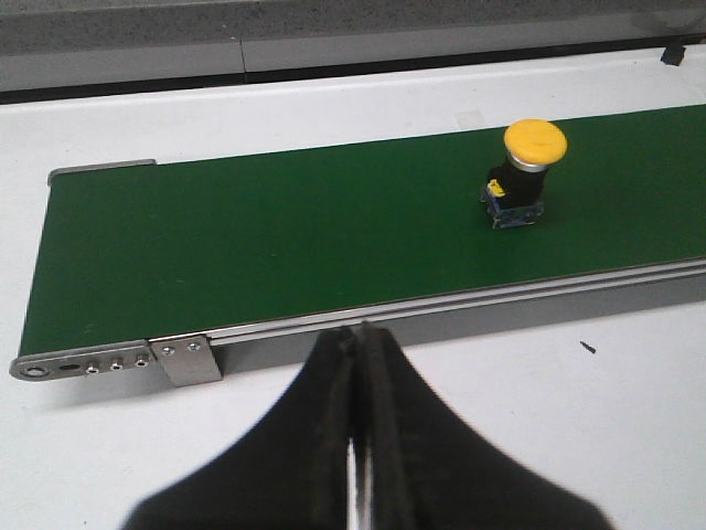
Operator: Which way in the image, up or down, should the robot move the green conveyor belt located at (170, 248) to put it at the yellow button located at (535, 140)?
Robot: Up.
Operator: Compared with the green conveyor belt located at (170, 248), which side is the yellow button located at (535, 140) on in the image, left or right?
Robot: Right.
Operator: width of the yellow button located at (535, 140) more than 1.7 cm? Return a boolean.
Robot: True
